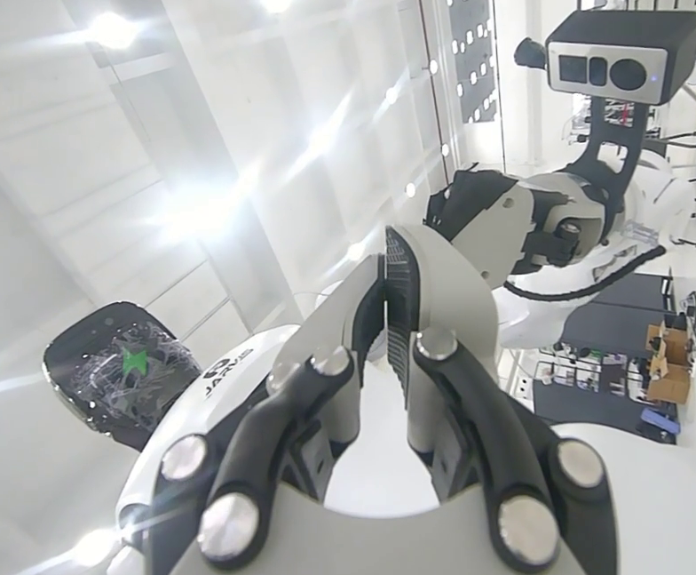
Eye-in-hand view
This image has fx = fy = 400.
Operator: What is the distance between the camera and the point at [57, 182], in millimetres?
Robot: 4210 millimetres.
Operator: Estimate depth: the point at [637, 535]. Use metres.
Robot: 0.277 metres.
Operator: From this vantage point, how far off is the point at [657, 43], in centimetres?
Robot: 16.7 centimetres.
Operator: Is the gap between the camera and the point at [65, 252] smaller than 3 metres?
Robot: No.
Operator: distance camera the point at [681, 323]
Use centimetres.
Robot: 373.7 centimetres.
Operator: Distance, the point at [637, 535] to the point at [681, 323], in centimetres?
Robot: 470.0 centimetres.
